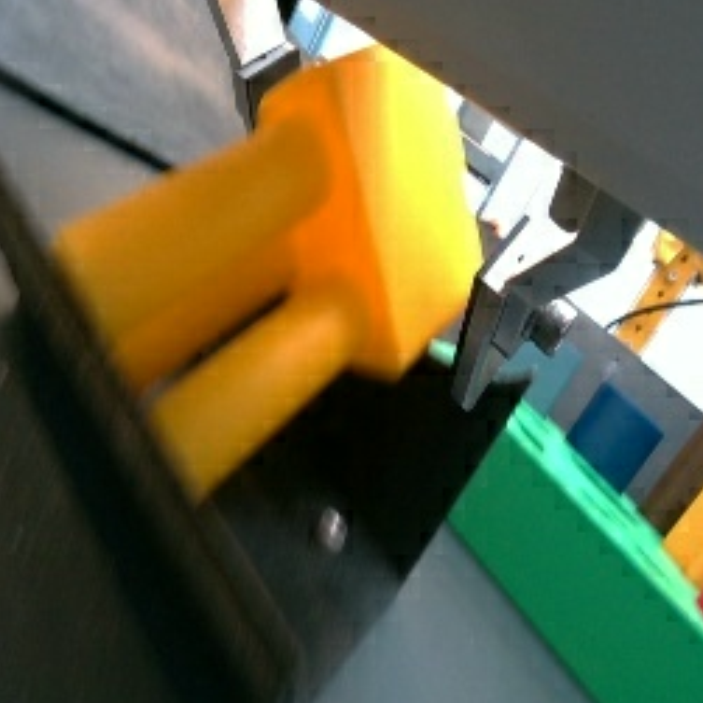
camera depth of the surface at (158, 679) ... 8 centimeters
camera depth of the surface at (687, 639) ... 18 centimeters
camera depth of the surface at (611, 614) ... 19 centimeters
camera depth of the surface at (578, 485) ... 23 centimeters
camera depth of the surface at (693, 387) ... 180 centimeters
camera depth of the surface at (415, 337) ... 12 centimeters
